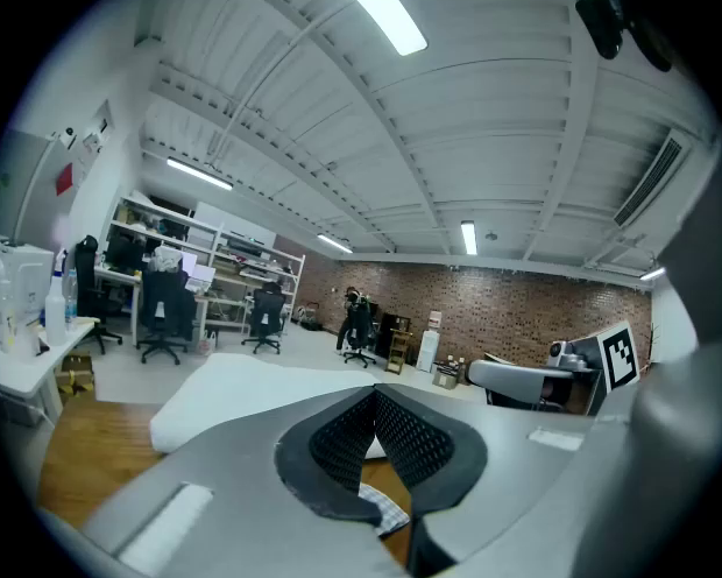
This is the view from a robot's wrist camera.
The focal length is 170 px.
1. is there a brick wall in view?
Yes, there's a brick wall at the far end of the room.
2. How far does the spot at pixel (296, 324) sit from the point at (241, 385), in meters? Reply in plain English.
Just about 5.37 metres.
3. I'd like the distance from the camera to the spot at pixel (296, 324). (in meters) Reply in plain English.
Its depth is about 5.39 metres.
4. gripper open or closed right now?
The fingers look open at the near end, with their far tips meeting or nearly meeting.
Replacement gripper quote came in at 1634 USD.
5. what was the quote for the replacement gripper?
The quote was 1634 USD.
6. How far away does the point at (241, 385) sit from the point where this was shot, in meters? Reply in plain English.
0.38 metres or so.
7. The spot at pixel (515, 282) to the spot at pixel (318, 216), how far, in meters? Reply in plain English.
4.51 metres or so.
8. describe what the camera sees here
A fisheye view past a gripper's dark textured fingers into a workshop-style office with desks, black office chairs, shelving, a brick back wall and a white beamed ceiling.
